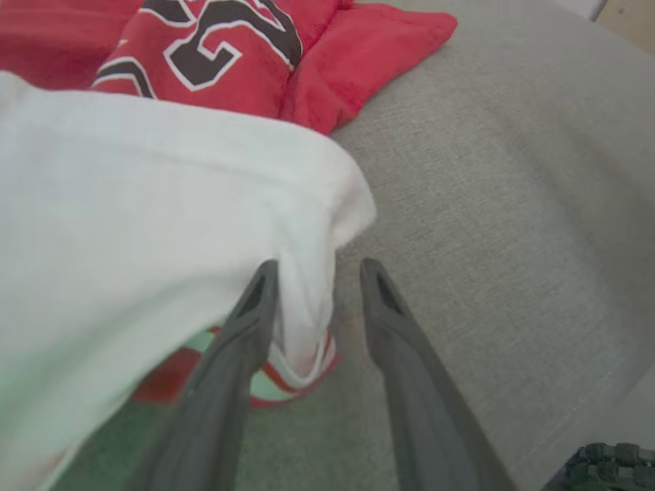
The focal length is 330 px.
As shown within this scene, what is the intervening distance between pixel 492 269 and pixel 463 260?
14 mm

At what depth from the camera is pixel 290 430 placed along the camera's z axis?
4.10 inches

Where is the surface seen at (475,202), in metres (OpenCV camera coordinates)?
(0.070, -0.020, 0.161)

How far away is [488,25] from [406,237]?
0.763ft

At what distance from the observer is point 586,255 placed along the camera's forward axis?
16.2cm

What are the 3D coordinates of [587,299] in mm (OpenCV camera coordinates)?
(118, 25, 149)

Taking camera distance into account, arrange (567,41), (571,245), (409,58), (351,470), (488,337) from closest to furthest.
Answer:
(351,470) → (488,337) → (571,245) → (409,58) → (567,41)

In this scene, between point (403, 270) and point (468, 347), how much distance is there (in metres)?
0.04

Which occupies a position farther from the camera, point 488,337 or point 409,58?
point 409,58

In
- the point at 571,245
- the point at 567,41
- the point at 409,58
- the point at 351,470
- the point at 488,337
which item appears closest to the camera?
the point at 351,470

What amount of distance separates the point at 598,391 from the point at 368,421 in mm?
98

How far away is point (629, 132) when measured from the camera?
0.744 feet

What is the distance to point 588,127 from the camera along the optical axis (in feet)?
0.71

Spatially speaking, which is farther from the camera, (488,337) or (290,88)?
(290,88)

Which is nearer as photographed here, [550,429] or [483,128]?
[550,429]

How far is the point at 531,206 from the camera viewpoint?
169 millimetres

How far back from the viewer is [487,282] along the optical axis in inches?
5.60

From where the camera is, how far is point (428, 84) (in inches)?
7.77

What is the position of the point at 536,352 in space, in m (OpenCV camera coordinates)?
(0.084, 0.043, 0.132)

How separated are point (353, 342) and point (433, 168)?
9.6cm

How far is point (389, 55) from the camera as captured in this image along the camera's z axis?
0.639 ft

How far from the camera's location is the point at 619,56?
297mm

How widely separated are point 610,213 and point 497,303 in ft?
0.34
